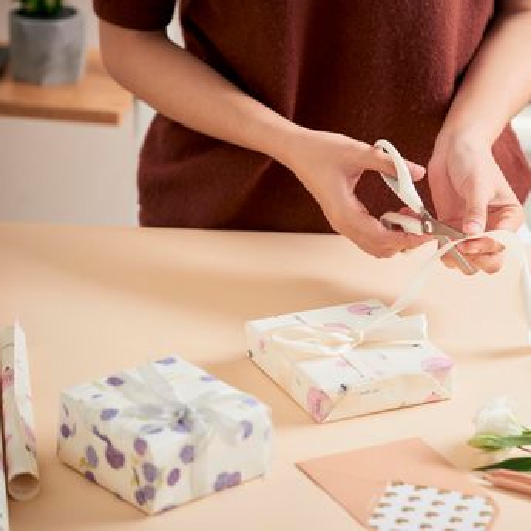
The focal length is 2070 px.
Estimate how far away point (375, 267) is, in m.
1.895
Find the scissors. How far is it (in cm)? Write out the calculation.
Pixel: (419, 209)
Endpoints: (374, 144), (466, 273)
Apparent size = √((466 - 374)² + (273 - 144)²) = 158 px
True size ≈ 13.6 cm
Depth = focal length · true size / apparent size = 2070 · 13.6 / 158 = 178.2 cm
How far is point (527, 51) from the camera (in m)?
2.080
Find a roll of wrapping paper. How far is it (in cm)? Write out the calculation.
Pixel: (17, 414)
Endpoints: (11, 326), (23, 499)
Apparent size = √((23 - 11)² + (499 - 326)²) = 173 px
True size ≈ 13.1 cm
Depth = focal length · true size / apparent size = 2070 · 13.1 / 173 = 156.7 cm
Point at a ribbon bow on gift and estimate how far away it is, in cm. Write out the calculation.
Pixel: (346, 340)
Endpoints: (266, 346), (426, 332)
Apparent size = √((426 - 266)² + (346 - 332)²) = 161 px
True size ≈ 13.0 cm
Depth = focal length · true size / apparent size = 2070 · 13.0 / 161 = 167.1 cm
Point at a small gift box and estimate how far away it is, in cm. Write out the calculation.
Pixel: (162, 434)
Endpoints: (60, 429), (269, 439)
Apparent size = √((269 - 60)² + (439 - 429)²) = 209 px
True size ≈ 15.1 cm
Depth = focal length · true size / apparent size = 2070 · 15.1 / 209 = 149.6 cm
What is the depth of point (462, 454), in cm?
158.3
